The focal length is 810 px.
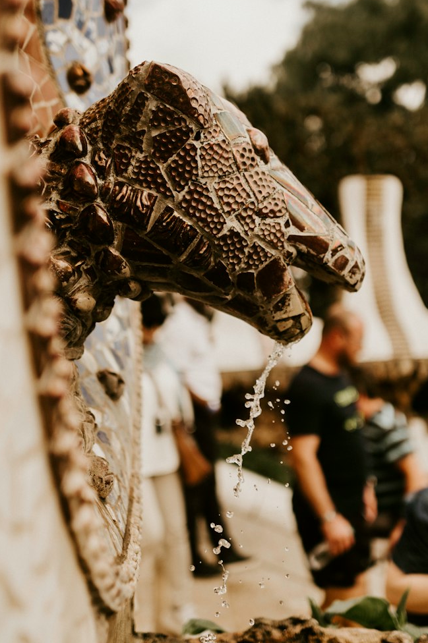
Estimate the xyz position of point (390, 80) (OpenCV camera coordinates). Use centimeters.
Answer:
(502, -689, 2254)

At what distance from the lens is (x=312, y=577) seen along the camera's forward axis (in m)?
3.45

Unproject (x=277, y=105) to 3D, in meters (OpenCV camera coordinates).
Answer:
(0.74, -2.54, 9.36)

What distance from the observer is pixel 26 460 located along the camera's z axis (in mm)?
812

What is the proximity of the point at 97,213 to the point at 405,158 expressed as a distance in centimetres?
949

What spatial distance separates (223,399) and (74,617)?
21.6ft

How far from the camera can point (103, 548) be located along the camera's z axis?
0.96m

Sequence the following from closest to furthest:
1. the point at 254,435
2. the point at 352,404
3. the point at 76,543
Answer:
the point at 76,543 < the point at 352,404 < the point at 254,435

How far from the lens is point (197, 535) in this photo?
5133 mm

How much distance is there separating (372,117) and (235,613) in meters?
7.23

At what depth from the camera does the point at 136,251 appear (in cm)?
123

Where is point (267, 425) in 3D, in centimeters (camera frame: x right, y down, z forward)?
(51, 100, 773)

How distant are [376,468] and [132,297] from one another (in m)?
2.71

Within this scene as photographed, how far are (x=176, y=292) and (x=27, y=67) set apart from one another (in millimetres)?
482

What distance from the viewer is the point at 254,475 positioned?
21.1 ft

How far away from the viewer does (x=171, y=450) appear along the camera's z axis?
3790 mm

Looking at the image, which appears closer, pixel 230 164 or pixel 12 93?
pixel 12 93

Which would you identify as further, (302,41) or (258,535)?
(302,41)

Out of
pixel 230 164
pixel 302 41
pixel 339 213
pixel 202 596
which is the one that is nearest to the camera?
pixel 230 164

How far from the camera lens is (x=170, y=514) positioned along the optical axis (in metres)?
3.78

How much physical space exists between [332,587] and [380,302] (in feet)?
15.4

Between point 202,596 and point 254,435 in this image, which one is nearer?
point 202,596

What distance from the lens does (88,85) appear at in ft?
5.10
